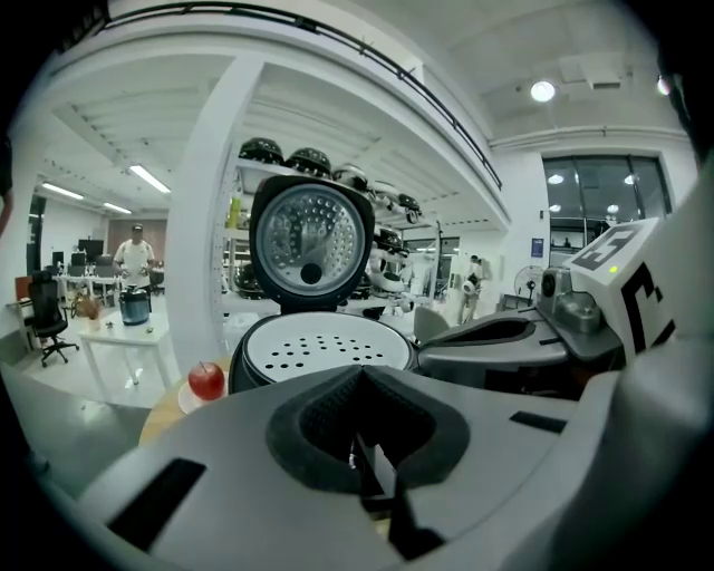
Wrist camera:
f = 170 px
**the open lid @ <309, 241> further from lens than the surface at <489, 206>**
No

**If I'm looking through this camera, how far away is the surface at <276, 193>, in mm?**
271 mm

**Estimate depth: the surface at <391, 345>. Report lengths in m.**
0.243 m

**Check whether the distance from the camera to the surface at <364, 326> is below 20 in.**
Yes

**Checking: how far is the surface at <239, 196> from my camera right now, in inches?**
31.2 in

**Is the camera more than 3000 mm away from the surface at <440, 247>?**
No

